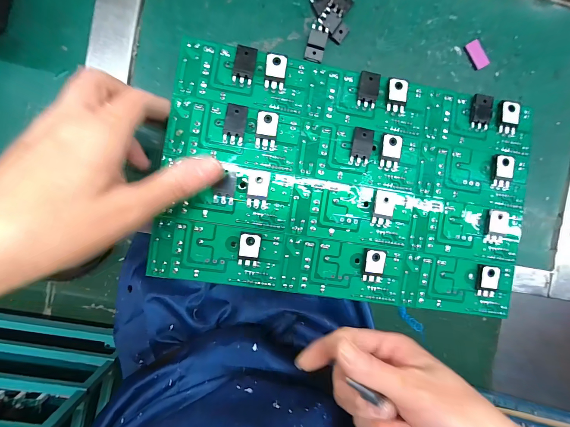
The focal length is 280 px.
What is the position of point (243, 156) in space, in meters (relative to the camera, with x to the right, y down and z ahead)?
(-0.030, -0.042, 0.206)

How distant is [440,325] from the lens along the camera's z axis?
1083 millimetres

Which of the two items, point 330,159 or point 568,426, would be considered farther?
point 568,426

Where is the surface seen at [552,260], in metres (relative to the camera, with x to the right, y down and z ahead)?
(0.250, 0.044, 0.262)

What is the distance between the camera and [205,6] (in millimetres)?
231

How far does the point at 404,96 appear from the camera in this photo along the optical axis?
21.6cm

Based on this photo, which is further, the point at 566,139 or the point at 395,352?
the point at 566,139

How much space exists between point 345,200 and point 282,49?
14.0 centimetres

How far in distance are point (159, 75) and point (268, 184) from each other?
13.3 cm

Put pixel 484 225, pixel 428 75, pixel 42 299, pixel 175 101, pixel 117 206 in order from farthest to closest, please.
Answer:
pixel 42 299
pixel 428 75
pixel 484 225
pixel 175 101
pixel 117 206

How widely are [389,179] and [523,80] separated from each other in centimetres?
17.7

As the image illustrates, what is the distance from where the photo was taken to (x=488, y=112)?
0.22m

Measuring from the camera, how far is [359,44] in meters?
0.24

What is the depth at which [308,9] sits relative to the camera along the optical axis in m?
0.24

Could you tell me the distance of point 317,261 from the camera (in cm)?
21.4

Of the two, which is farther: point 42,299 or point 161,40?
point 42,299

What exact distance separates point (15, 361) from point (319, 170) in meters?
0.77

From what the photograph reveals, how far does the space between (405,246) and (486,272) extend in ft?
0.22

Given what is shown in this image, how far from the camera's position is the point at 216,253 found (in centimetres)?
20.6

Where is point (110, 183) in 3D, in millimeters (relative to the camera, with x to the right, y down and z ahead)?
(-91, -16, 146)

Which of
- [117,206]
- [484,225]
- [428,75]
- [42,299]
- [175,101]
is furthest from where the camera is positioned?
[42,299]

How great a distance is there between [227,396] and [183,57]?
0.24 meters

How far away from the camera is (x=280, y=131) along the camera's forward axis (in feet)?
0.69
